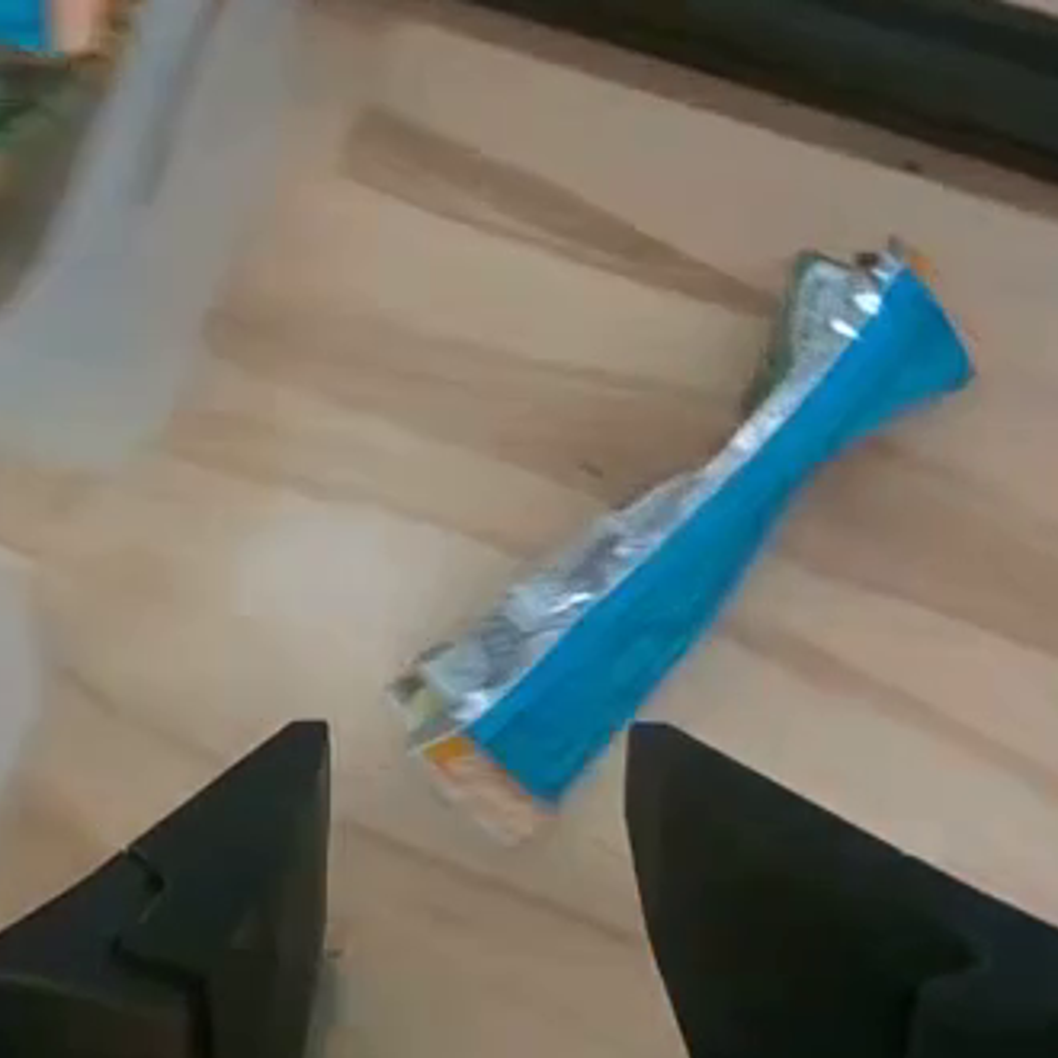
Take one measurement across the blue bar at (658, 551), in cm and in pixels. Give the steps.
Physical size ≈ 13.1 cm
Edges: (437, 782), (921, 278)
Apparent size = √((921 - 437)² + (782 - 278)²) = 699 px
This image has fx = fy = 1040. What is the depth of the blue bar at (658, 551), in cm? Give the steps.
Depth = focal length · physical size / apparent size = 1040 · 13.1 / 699 = 19.5 cm
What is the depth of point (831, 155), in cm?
21.9
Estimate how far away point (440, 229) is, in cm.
22.2
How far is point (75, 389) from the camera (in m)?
0.221
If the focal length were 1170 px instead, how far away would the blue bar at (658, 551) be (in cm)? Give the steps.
Depth = focal length · physical size / apparent size = 1170 · 13.1 / 699 = 21.9 cm
